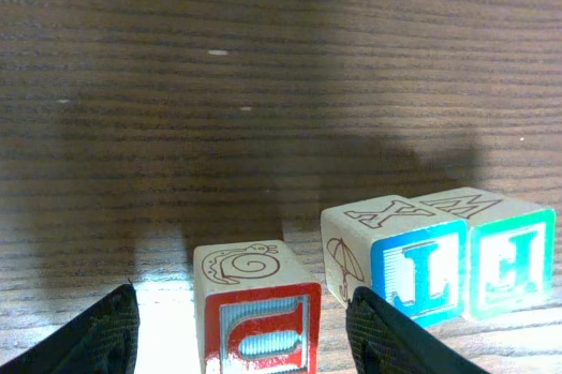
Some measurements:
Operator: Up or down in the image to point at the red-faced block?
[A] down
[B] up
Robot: B
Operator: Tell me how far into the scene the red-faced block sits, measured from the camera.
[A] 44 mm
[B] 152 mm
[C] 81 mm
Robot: C
